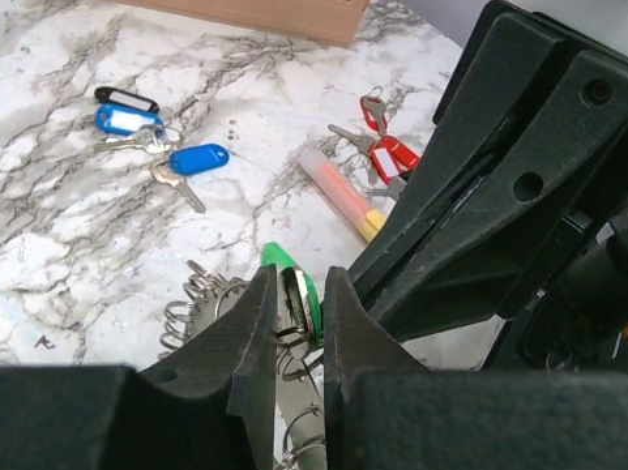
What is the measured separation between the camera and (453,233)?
157 millimetres

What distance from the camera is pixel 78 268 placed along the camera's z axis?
1.018ft

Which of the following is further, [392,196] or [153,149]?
[392,196]

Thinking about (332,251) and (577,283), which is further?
(577,283)

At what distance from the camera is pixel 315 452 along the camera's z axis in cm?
30.1

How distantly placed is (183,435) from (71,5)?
0.490 meters

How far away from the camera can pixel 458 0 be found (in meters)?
0.643

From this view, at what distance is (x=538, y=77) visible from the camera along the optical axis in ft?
0.501

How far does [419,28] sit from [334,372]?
2.135 ft

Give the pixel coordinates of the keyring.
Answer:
(196, 302)

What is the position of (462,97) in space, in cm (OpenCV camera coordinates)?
(4.8, -4.5, 16.3)

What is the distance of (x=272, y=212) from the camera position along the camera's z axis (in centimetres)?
38.6

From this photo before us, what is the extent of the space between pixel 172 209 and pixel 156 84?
12.9 cm

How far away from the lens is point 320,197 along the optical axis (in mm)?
411

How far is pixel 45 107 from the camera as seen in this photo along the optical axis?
369 millimetres

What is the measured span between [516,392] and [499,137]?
0.464 ft

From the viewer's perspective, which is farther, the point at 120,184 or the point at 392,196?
the point at 392,196

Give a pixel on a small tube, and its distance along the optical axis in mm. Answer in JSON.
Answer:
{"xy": [344, 188], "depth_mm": 406}

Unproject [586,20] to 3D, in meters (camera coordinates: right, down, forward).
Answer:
(0.087, -0.068, 0.156)
